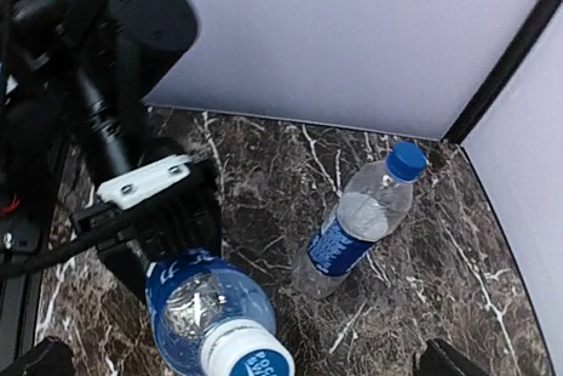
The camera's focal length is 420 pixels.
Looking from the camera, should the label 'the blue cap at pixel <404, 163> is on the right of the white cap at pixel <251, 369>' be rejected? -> no
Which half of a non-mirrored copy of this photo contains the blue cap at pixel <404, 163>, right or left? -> right
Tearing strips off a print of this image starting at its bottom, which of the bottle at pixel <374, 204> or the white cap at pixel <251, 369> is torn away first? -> the white cap
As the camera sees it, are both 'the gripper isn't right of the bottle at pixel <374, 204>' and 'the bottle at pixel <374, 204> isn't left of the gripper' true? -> yes
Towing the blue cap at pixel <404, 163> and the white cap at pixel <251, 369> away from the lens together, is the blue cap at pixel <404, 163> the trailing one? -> no
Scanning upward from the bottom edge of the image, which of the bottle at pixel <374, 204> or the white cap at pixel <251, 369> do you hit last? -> the bottle
